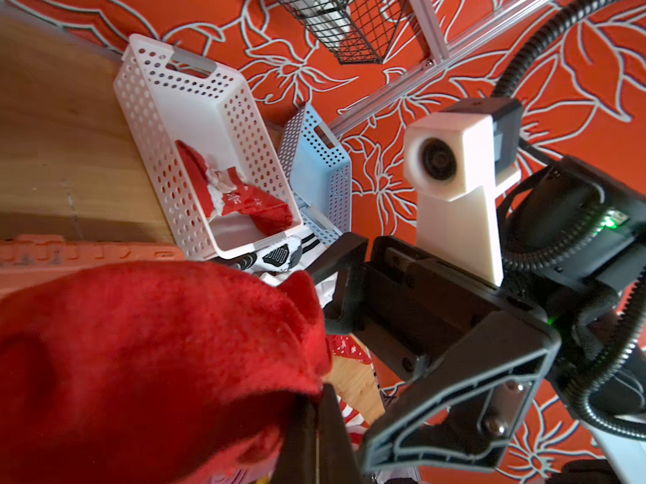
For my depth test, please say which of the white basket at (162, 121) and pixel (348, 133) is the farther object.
pixel (348, 133)
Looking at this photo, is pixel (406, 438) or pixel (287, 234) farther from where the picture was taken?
pixel (287, 234)
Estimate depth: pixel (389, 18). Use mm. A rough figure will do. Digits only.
549
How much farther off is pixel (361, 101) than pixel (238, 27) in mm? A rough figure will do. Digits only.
321
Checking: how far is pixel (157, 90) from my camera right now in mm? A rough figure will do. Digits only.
439
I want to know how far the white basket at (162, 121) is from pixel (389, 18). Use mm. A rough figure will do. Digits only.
466
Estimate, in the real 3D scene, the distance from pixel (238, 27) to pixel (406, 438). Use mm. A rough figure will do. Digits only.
566
